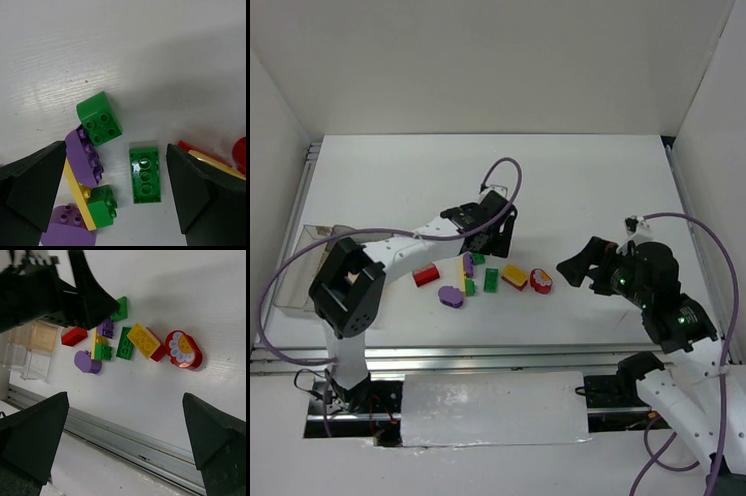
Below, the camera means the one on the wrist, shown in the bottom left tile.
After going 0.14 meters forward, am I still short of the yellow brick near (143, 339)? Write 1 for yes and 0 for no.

1

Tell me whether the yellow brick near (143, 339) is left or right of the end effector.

right

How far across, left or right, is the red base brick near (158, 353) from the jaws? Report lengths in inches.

right: 1.9 inches

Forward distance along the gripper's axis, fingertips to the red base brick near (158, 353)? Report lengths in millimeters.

around 159 millimeters

